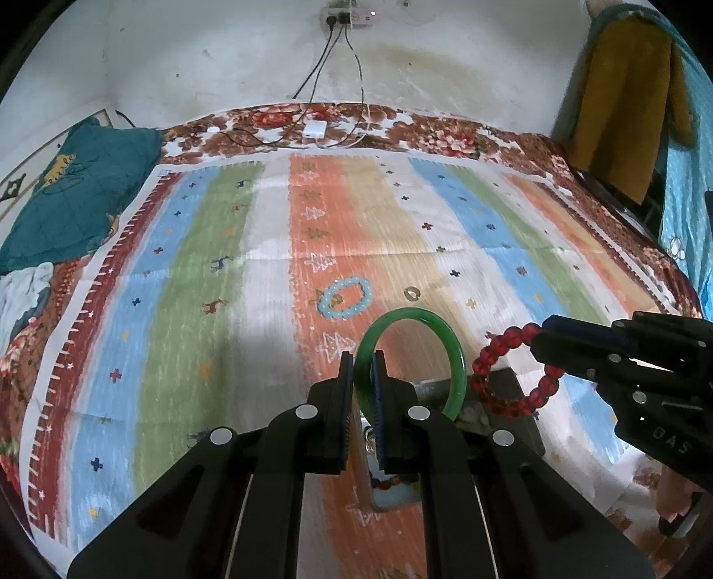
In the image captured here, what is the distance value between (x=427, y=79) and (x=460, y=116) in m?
0.227

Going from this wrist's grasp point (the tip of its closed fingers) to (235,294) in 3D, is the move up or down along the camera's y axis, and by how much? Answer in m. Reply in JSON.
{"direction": "up", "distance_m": 0.034}

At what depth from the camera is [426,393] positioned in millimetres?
200

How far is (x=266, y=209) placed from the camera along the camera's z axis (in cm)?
45.6

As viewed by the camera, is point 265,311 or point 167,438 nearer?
point 167,438

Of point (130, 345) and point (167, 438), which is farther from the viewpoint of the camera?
point (130, 345)

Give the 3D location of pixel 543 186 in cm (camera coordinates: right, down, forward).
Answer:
(67.1, -39.5, 78.8)

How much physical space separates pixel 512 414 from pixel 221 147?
0.892m

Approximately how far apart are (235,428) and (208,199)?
452 millimetres

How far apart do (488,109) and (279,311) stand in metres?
1.220

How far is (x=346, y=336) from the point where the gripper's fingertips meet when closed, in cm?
16.9

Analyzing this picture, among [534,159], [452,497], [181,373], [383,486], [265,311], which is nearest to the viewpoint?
[452,497]

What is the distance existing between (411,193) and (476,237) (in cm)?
17.6

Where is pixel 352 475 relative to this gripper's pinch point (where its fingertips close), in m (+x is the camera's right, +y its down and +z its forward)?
(-0.007, 0.121, 0.067)

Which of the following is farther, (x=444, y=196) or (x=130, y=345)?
(x=444, y=196)

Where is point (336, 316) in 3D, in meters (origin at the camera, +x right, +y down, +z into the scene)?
(-0.028, 0.026, 0.316)

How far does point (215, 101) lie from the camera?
0.722 meters

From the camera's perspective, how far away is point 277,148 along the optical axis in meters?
0.663

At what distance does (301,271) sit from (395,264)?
132 millimetres

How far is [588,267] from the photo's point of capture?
1.542 feet

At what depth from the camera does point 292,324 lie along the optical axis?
30.1cm

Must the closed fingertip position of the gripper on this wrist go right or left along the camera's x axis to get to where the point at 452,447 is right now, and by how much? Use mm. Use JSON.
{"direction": "right", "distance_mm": 24}

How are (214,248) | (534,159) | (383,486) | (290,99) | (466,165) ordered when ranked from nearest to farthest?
(383,486) < (214,248) < (466,165) < (290,99) < (534,159)

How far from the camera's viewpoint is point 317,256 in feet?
1.262

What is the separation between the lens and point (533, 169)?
852 millimetres

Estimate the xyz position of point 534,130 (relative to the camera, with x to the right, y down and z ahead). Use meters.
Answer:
(0.867, -0.817, 0.978)

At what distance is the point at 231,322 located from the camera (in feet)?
0.951
